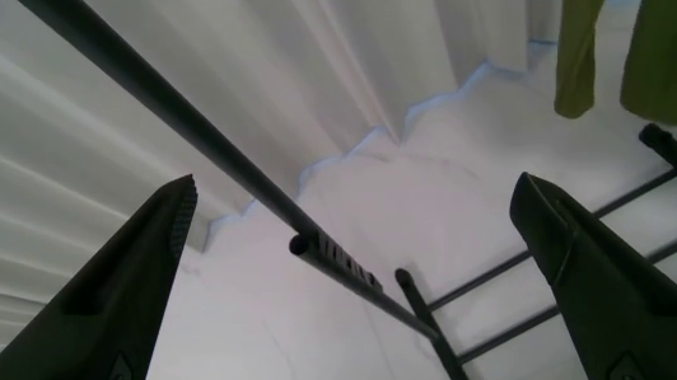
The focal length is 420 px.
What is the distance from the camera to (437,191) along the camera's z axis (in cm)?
121.0

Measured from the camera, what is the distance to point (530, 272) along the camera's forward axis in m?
1.01

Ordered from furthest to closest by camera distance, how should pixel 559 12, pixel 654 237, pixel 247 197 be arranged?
1. pixel 247 197
2. pixel 559 12
3. pixel 654 237

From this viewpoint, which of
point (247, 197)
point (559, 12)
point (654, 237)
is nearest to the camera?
point (654, 237)

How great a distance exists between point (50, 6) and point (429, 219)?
1.08 metres

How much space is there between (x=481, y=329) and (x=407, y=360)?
0.19 m

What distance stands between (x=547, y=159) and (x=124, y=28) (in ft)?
3.49

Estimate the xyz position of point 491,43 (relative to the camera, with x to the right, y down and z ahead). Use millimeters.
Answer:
(443, -426, 1226)

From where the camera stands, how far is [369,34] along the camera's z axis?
3.509 ft

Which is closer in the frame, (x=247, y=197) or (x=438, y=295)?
(x=438, y=295)

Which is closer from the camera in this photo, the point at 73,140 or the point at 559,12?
the point at 73,140

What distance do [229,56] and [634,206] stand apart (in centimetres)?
102.4

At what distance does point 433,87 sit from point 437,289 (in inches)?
24.57

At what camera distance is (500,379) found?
3.068ft

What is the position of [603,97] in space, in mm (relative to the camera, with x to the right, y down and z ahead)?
(718, -252, 1151)

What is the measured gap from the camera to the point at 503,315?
993 millimetres

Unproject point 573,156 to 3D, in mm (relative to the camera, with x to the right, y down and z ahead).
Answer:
(613, -86, 1107)

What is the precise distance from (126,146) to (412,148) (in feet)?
2.71

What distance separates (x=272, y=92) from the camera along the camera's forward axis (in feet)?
3.66

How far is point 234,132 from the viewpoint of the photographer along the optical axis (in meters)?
1.12

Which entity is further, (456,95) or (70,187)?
(456,95)

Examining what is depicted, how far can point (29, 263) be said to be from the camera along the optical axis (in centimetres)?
117.4

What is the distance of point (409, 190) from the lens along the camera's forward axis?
1244 mm
